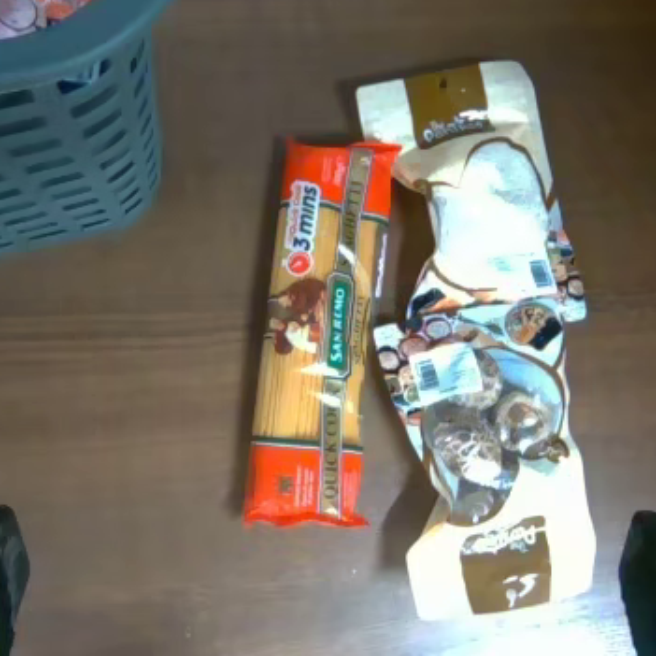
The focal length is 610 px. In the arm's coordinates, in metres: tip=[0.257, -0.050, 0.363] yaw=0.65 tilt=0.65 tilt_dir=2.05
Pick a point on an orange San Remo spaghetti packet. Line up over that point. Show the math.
Orange San Remo spaghetti packet: pixel (328, 251)
Where the gripper would land: (264, 469)
Error right in the image ≈ 0.042 m
Error up in the image ≈ 0.161 m
Image right, in the arm's axes = (cos(yaw), sin(yaw)) = (cos(0.65), sin(0.65)) = (0.796, 0.605)
Image up, in the arm's axes = (-sin(yaw), cos(yaw)) = (-0.605, 0.796)
Move = error right × image right + error up × image up = 0.042 × (0.796, 0.605) + 0.161 × (-0.605, 0.796) = (-0.064, 0.154) m
Target = tip + move = (0.257, -0.050) + (-0.064, 0.154) = (0.193, 0.104) m
Length of the move = √((-0.064)² + 0.154²) = 0.167 m
Lined up before moving (within 0.02 m)? 0.167 ≥ 0.02, so no
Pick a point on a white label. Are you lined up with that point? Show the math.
White label: pixel (445, 367)
Where the gripper would land: (264, 469)
Error right in the image ≈ 0.135 m
Error up in the image ≈ 0.077 m
Image right, in the arm's axes = (cos(yaw), sin(yaw)) = (cos(0.65), sin(0.65)) = (0.796, 0.605)
Image up, in the arm's axes = (-sin(yaw), cos(yaw)) = (-0.605, 0.796)
Move = error right × image right + error up × image up = 0.135 × (0.796, 0.605) + 0.077 × (-0.605, 0.796) = (0.061, 0.143) m
Target = tip + move = (0.257, -0.050) + (0.061, 0.143) = (0.318, 0.093) m
Length of the move = √(0.061² + 0.143²) = 0.155 m
Lined up (within 0.02 m)? 0.155 ≥ 0.02, so no
